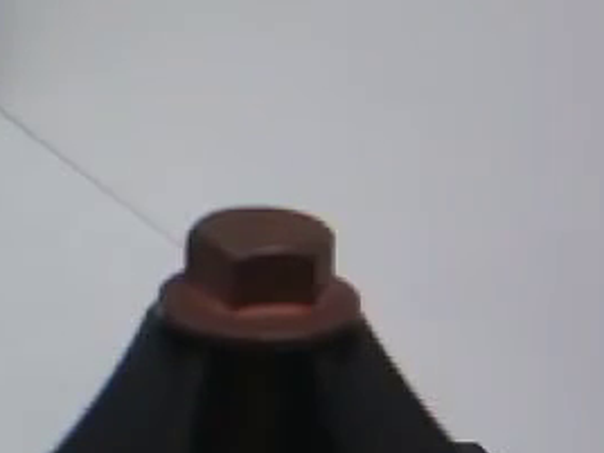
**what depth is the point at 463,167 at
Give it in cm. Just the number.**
65.6

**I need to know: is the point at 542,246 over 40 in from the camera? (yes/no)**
No

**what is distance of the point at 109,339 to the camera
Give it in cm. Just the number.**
59.2

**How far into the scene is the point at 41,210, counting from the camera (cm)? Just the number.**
68.2

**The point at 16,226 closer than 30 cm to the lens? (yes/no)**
No

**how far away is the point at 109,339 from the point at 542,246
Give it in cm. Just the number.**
24.7

